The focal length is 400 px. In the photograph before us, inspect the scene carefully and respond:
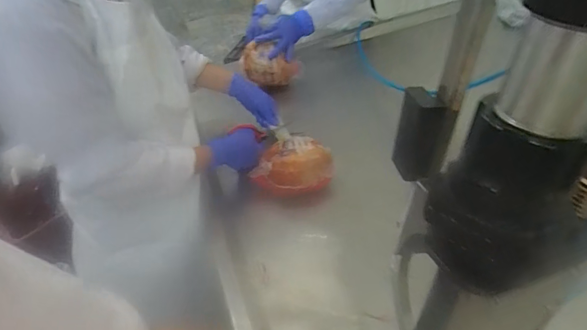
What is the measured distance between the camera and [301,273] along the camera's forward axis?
2.040ft

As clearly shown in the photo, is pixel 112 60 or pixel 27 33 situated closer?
pixel 27 33

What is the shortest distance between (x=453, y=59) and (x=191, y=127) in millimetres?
537

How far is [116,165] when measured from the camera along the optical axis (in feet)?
2.251

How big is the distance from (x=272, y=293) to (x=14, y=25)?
514 millimetres

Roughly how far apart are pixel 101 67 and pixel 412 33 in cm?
95.5

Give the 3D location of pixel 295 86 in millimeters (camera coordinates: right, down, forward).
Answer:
(5, -224, 1144)

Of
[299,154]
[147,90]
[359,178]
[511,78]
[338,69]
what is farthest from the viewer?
[338,69]

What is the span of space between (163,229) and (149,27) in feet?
1.275

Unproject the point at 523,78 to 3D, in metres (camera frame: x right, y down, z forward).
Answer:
(0.123, -0.046, 0.213)

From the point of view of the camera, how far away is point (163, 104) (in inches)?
27.93

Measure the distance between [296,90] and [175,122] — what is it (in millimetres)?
503

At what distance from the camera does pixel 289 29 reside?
1076mm

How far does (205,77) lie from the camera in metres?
1.010

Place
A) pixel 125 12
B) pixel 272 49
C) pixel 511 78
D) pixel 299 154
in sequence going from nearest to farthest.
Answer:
1. pixel 511 78
2. pixel 125 12
3. pixel 299 154
4. pixel 272 49

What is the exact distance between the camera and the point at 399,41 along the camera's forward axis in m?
1.223

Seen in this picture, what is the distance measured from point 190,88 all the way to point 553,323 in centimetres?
88.6

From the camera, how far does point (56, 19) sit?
526 millimetres

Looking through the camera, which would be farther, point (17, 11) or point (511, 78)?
point (17, 11)

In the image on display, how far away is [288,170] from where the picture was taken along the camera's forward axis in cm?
76.0

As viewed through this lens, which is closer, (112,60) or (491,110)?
(491,110)

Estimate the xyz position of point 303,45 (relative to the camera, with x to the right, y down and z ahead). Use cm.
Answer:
(3.3, -39.2, 130.6)

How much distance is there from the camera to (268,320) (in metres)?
0.609
